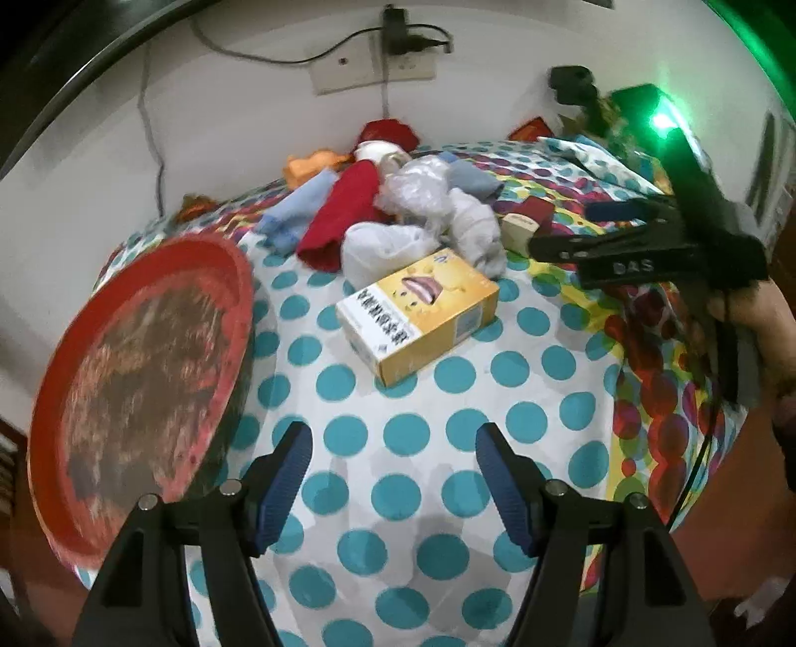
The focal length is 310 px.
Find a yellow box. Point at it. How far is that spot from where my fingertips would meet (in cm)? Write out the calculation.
Where the fingertips would meet: at (392, 423), depth ≈ 13.1 cm
Yellow box: at (417, 314), depth ≈ 16.5 cm
Forward = object depth - fingertip depth = 16.5 - 13.1 = 3.4 cm
Right of the fingertips ≈ 1.3 cm
Down from the fingertips ≈ -5.0 cm
Total distance = √(forward² + right² + down²) = √(3.4² + 1.3² + (-5.0)²) = 6.2 cm
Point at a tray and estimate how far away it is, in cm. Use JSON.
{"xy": [139, 379], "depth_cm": 19.8}
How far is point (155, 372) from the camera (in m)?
0.200
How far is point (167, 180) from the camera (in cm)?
32.1
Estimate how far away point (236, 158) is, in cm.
34.1
